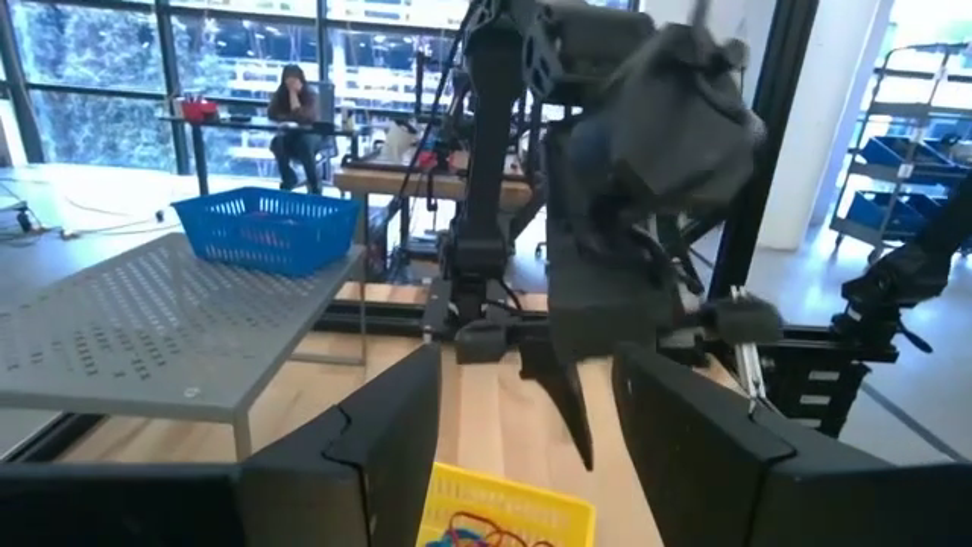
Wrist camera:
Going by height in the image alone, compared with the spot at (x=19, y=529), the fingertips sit higher.
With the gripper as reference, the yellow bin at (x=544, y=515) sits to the right.
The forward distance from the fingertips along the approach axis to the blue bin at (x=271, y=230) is 33.7 cm.
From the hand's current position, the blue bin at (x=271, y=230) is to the left.
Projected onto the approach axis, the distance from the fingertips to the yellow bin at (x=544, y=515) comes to 18.4 cm.
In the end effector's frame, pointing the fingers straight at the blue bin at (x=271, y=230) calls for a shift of 21.0 cm left and 5.6 cm down.
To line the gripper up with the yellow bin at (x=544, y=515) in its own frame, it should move 3.0 cm right and 23.3 cm down.
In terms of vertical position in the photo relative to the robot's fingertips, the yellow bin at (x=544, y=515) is further down.
